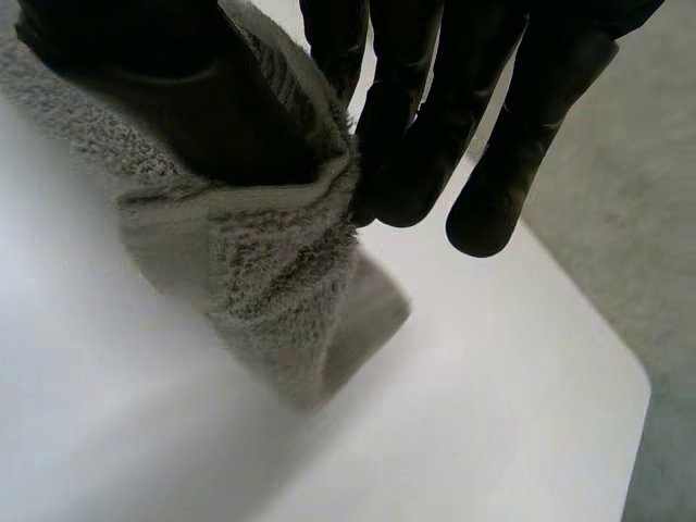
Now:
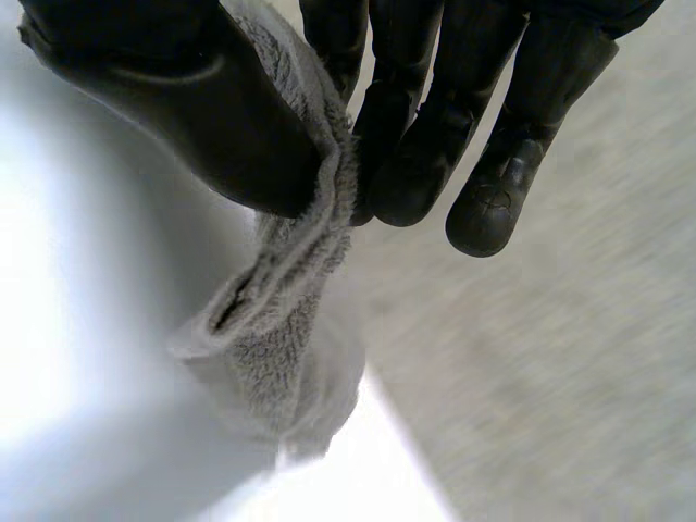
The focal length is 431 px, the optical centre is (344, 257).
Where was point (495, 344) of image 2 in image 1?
[613, 152]
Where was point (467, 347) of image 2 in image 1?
[586, 161]
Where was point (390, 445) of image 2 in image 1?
[524, 249]
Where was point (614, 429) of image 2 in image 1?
out of view
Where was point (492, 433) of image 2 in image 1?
[613, 229]
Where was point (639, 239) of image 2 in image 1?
out of view
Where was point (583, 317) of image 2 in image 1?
out of view
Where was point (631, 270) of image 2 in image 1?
out of view
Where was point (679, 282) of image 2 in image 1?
out of view
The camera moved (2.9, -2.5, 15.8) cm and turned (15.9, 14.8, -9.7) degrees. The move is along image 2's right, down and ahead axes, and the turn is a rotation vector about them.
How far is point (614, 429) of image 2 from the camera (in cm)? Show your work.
In image 1: out of view, so can't triangulate
Estimated depth: about 48.7 cm
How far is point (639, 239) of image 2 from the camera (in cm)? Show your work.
In image 1: out of view, so can't triangulate
Estimated depth: about 48.5 cm
